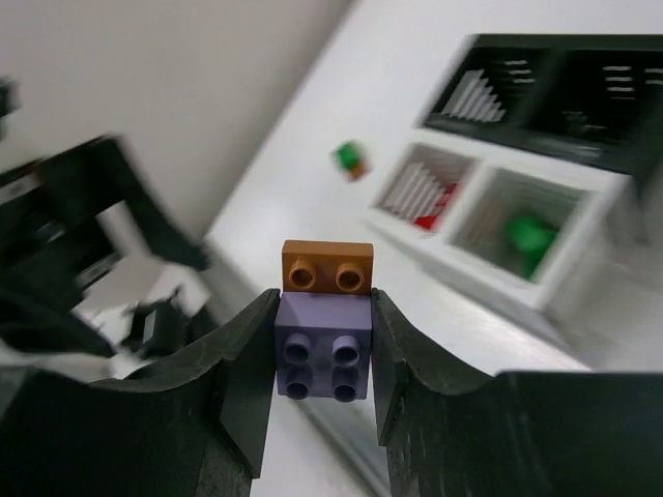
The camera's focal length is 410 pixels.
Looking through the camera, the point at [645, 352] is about 31.8 cm away.
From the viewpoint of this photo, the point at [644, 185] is 29.2 cm away.
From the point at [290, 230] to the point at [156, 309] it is 22.8 cm.
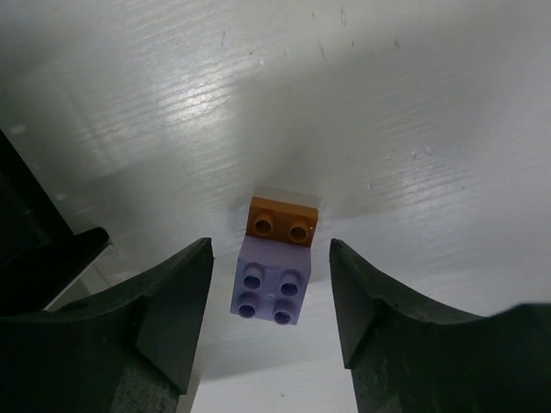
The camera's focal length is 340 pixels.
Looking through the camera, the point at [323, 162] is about 15.0 cm away.
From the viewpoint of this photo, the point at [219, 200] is 16.1 cm away.
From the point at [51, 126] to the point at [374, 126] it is 14.4 cm.
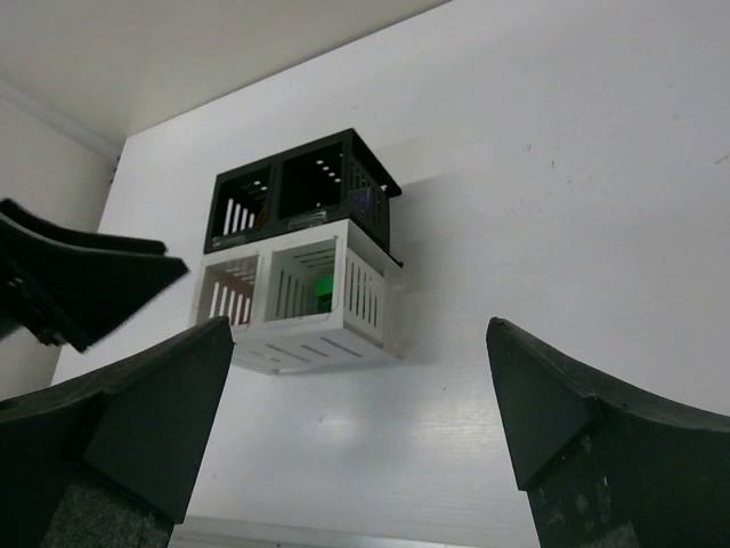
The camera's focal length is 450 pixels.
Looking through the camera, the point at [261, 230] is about 46.4 cm away.
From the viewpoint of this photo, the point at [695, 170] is 41.7 cm away.
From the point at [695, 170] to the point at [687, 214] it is 4.6 cm.
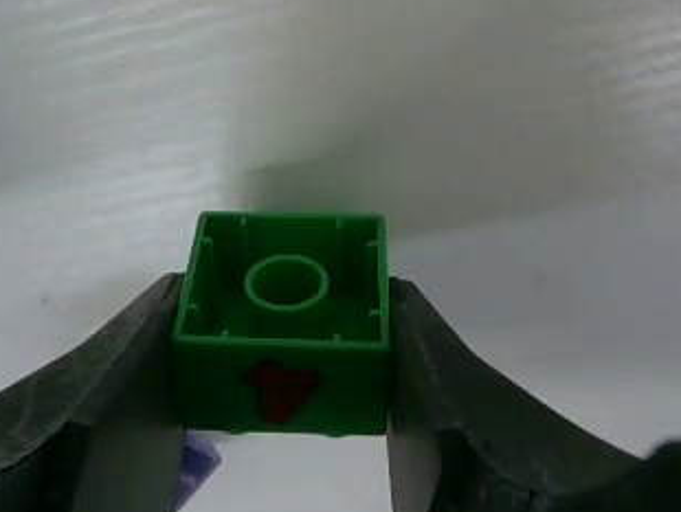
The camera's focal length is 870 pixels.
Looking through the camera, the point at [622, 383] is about 17.3 cm away.
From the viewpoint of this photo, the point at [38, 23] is 14.0 cm away.
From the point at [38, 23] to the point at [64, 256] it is 4.8 cm.
